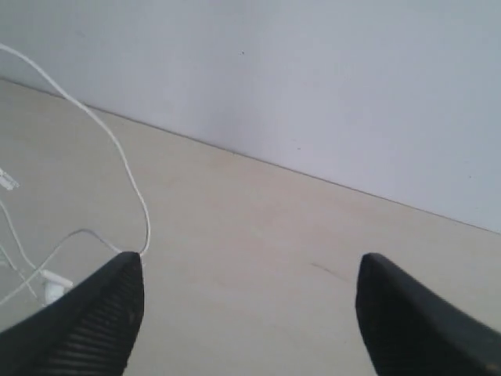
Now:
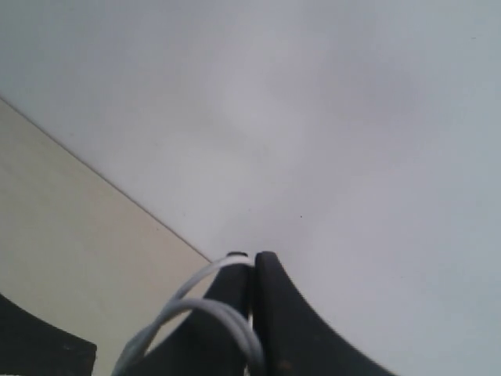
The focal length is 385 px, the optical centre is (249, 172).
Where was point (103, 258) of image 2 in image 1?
[82, 163]
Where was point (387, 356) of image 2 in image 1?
[362, 156]
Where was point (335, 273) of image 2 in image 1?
[293, 99]
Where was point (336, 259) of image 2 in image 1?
[289, 85]
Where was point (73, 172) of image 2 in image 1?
[24, 100]
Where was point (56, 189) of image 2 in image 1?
[13, 119]
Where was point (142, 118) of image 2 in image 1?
[57, 15]
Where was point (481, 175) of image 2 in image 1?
out of view
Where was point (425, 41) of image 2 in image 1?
out of view
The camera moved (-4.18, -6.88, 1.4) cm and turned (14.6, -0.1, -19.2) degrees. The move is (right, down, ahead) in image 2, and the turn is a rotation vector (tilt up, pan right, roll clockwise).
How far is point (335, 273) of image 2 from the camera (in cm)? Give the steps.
In image 1: (293, 99)
Lens distortion: small
With the camera's turn undone = (293, 99) rotated by (-14.6, 0.1, 19.2) degrees = (298, 215)
Disparity in y = 215 - 273 = -58 px
Pixels from centre = 215 - 172 = 43 px
Depth = (focal length * move down - pixels from centre * move ahead) / disparity = (385 * (-6.88) - 43 * 1.4) / (-58) = (-2648.8 - 60.2) / (-58) = -2709 / (-58) = 46.7 cm
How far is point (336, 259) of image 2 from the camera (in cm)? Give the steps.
In image 1: (289, 85)
Lens distortion: small
With the camera's turn undone = (289, 85) rotated by (-14.6, 0.1, 19.2) degrees = (299, 200)
Disparity in y = 200 - 259 = -59 px
Pixels from centre = 200 - 172 = 28 px
Depth = (focal length * move down - pixels from centre * move ahead) / disparity = (385 * (-6.88) - 28 * 1.4) / (-59) = (-2648.8 - 39.2) / (-59) = -2688 / (-59) = 45.6 cm
